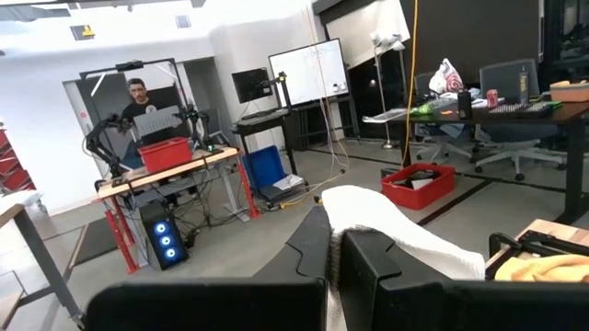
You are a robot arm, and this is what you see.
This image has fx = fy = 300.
Tell which is farther away: the point at (93, 106) or the point at (368, 227).
point at (93, 106)
Tell which is farther away: the point at (551, 196) or the point at (270, 153).
point at (270, 153)
Tell which is farther away: the point at (457, 109) or the point at (132, 269).
point at (132, 269)
How far is the point at (457, 109) to the point at (93, 106)? Answer in cm. Leave out the unit.
394
